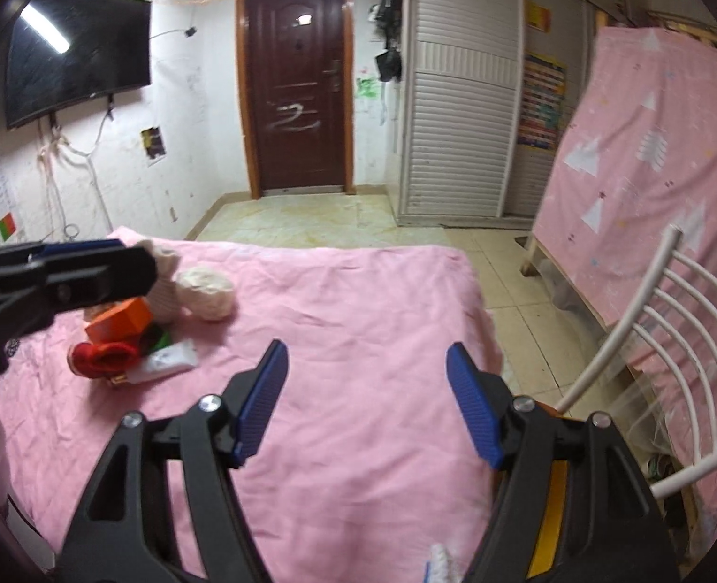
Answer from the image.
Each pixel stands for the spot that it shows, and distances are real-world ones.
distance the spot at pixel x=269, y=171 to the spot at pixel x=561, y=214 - 7.1 feet
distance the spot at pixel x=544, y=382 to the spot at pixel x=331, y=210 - 5.8 feet
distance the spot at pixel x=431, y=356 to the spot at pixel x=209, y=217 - 7.6 feet
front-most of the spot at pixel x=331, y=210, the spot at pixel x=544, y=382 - the spot at pixel x=544, y=382
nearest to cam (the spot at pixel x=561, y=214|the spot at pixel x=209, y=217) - the spot at pixel x=561, y=214
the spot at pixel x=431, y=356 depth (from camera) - 0.6 feet
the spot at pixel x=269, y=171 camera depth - 7.3 feet
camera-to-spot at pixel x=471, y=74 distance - 4.0 feet
